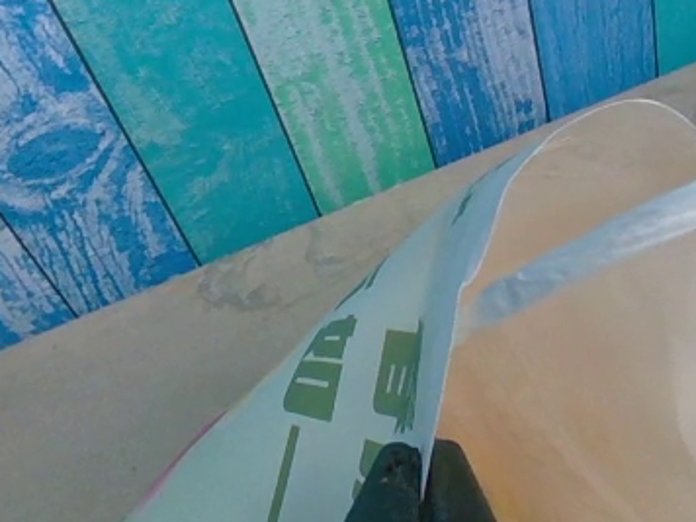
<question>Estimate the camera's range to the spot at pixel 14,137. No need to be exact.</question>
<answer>49 cm</answer>
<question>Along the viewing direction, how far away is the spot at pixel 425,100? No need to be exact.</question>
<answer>54 cm</answer>
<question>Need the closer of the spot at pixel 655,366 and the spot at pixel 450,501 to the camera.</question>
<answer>The spot at pixel 450,501</answer>
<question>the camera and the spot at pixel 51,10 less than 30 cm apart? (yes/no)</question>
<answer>No</answer>
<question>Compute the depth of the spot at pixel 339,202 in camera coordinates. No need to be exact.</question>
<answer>57 cm</answer>
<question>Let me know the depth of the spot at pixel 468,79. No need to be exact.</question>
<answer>54 cm</answer>
